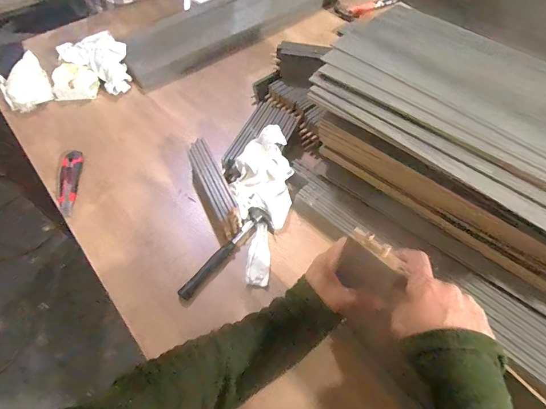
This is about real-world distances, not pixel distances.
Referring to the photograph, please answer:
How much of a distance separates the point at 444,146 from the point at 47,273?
1.64m

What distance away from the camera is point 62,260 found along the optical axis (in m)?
1.49

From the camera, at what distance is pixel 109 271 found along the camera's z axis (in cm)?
60.5

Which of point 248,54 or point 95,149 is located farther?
point 248,54

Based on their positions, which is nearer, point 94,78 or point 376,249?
point 376,249

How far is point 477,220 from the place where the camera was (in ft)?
2.13

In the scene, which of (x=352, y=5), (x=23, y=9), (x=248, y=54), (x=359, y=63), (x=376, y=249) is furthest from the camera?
(x=23, y=9)

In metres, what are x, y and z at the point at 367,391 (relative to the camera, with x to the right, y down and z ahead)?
(0.138, 0.275, 0.488)

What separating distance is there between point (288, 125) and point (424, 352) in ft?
1.85

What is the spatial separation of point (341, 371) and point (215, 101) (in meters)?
0.73

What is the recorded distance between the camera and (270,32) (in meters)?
1.04

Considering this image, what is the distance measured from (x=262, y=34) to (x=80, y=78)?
0.55 m

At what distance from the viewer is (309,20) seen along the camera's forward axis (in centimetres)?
110.1

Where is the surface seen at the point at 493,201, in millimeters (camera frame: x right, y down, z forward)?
(412, -5, 628)

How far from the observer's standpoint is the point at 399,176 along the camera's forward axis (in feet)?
2.29

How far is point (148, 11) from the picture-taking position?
3.839 ft

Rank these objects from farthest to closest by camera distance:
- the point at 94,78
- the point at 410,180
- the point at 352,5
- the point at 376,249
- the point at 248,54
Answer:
the point at 352,5, the point at 248,54, the point at 94,78, the point at 410,180, the point at 376,249

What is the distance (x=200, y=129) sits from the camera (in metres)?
0.88

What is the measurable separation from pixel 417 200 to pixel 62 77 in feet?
3.04

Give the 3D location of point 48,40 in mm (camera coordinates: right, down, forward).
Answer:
(-731, -536, 1047)

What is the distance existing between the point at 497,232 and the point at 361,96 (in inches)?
14.18

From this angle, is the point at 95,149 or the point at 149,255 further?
the point at 95,149

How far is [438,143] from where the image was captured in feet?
2.14
